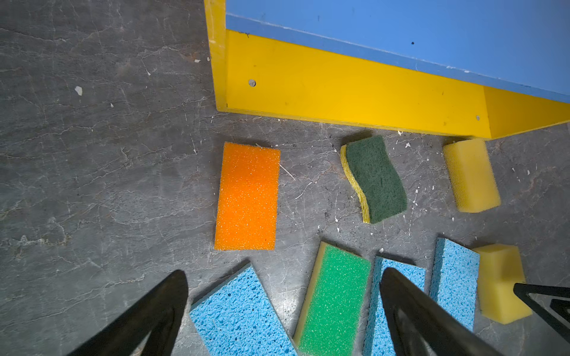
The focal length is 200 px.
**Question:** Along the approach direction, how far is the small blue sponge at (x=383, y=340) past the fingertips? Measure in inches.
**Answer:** Roughly 2.9 in

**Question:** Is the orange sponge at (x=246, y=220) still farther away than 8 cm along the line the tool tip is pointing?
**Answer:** Yes

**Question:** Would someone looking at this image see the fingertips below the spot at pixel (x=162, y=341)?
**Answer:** No

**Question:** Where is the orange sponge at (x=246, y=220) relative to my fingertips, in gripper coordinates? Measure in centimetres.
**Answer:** 4.4 cm to the left, 6.3 cm down, 11.8 cm forward

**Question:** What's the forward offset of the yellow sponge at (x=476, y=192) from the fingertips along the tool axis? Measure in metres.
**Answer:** Roughly 0.213 m

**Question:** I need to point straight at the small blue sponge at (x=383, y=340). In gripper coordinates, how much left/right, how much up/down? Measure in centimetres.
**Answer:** 12.7 cm to the right, 21.2 cm down

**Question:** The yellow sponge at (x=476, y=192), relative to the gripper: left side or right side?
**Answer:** Right

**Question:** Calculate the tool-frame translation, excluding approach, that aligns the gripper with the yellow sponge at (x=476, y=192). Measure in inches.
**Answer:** 12.3 in to the right, 3.5 in down

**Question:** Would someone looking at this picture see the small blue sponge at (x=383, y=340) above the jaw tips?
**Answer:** No

